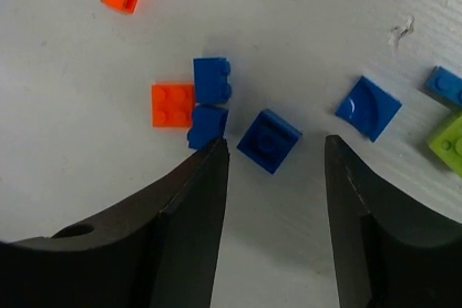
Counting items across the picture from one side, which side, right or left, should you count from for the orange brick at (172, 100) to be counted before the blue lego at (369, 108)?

left

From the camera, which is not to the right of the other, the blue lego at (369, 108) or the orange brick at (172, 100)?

the orange brick

